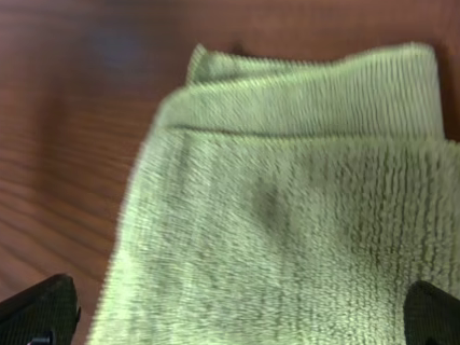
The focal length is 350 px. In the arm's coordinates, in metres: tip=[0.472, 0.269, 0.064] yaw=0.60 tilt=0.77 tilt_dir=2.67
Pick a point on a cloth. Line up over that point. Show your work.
Cloth: pixel (303, 205)
Going straight down, the gripper lands at: (298, 290)
Gap right in the picture ≈ 0.003 m
Gap up in the picture ≈ 0.037 m
Picture right, in the arm's axes = (cos(yaw), sin(yaw)) = (cos(0.60), sin(0.60)) = (0.825, 0.565)
Picture up, in the arm's axes = (-sin(yaw), cos(yaw)) = (-0.565, 0.825)
Move = gap right · picture right + gap up · picture up = 0.003 · (0.825, 0.565) + 0.037 · (-0.565, 0.825) = (-0.018, 0.032) m
Target = tip + move = (0.472, 0.269) + (-0.018, 0.032) = (0.454, 0.301) m
Distance to move = √((-0.018)² + 0.032²) = 0.037 m
Lined up before moving (within 0.02 m)? 0.037 ≥ 0.02, so no
